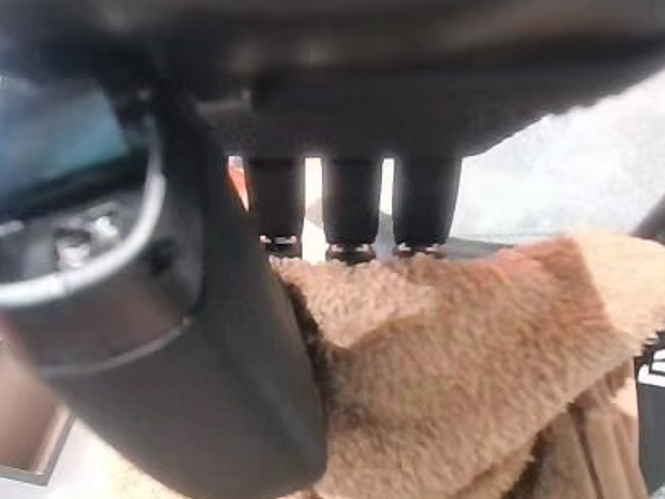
### What depth would a depth sensor at the camera report for point (407, 314)? Measure in cm. Tell me briefly.
8.7 centimetres from the camera.

### Where along the depth axis is point (451, 140), counting from the camera? Measure in cm. Tell me briefly.
Roughly 7.4 centimetres from the viewpoint.

### How do point (223, 486) and point (630, 413) compare, which is closer to the camera? Tell me briefly.
point (223, 486)

### Find the distance between point (521, 389) and the camera. Measure in cm. Tell me briefly.
About 8.4 centimetres from the camera.

### Please report the distance between the lens and point (548, 298). Measure in cm. Tell me briefly.
About 8.6 centimetres.

